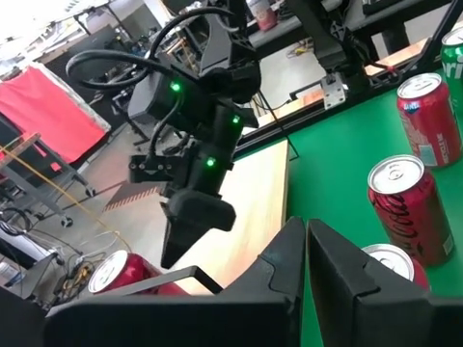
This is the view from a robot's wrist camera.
The span of the red canned beverage at [422, 104] along its longest direction is 0.129 m.
The estimated distance from the red Coca-Cola can at [124, 269] to the red canned beverage at [422, 104] is 0.404 m.
In camera coordinates, the red canned beverage at [422, 104] has a depth of 0.385 m.
